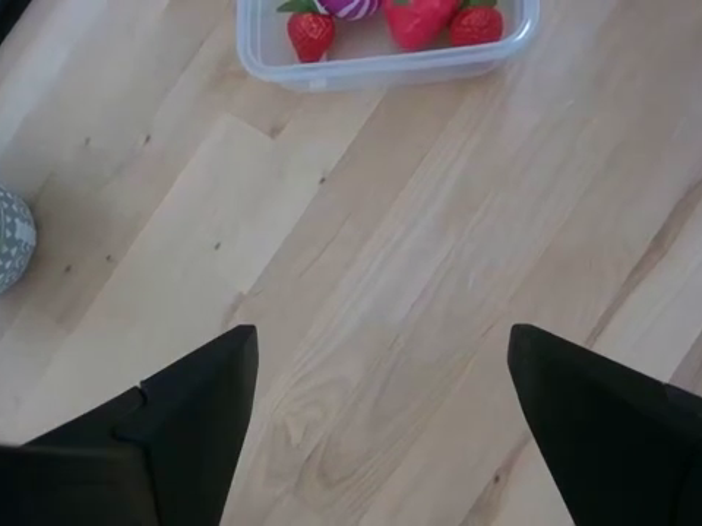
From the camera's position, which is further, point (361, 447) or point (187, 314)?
point (187, 314)

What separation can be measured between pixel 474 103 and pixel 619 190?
0.10m

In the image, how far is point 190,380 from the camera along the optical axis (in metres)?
0.08

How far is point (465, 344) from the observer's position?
28.6cm

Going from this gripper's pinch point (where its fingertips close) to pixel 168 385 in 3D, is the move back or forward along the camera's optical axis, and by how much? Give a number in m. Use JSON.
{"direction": "back", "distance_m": 0.036}

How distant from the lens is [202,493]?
75mm

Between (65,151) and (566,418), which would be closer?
(566,418)

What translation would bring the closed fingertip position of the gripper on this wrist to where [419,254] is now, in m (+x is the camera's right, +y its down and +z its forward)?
(0.034, -0.025, 0.190)

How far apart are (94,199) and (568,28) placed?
13.71 inches

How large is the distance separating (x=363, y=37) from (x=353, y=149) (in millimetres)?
80

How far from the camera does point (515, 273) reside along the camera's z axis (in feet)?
0.94

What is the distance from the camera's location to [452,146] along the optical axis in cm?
30.6

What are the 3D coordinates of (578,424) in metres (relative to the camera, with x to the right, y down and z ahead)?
(0.039, 0.028, 0.081)

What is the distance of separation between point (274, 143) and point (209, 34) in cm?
10.4

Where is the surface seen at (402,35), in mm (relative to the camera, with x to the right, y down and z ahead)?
(32, -143, 297)

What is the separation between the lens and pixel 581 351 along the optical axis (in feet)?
0.29

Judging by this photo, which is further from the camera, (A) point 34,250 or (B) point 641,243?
(A) point 34,250

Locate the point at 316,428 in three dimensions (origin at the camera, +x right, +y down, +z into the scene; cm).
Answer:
(-2.2, 10.4, 29.4)

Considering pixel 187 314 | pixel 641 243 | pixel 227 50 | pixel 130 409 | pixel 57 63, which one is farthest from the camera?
pixel 57 63

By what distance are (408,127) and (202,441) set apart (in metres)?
0.27

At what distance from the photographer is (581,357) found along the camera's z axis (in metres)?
0.09

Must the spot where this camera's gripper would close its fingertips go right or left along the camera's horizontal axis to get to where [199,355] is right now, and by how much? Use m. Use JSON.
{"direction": "left", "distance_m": 0.036}

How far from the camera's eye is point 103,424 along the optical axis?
6.1 centimetres

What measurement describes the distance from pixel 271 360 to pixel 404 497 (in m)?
0.12

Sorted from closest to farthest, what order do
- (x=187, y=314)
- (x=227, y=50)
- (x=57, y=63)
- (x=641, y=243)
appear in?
(x=641, y=243) → (x=187, y=314) → (x=227, y=50) → (x=57, y=63)

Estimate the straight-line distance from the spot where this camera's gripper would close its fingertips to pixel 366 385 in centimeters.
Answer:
19.2

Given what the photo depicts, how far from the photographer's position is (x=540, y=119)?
299mm
